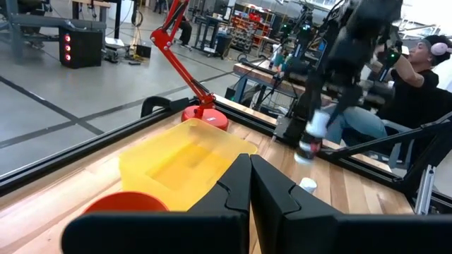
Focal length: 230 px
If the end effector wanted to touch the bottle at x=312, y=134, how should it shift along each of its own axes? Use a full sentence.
The TCP reaches the bottle at x=312, y=134 after a tool-frame translation of 139mm right, 91mm down and 280mm forward.
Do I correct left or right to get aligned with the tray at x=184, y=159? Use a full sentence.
In this image, the tray at x=184, y=159 sits on the gripper's left.
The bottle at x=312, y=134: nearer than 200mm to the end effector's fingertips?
no
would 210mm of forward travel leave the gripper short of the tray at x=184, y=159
yes
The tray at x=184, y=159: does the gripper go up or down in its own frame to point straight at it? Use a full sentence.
For pointing at the tray at x=184, y=159, the required vertical shift in the gripper's frame is down.
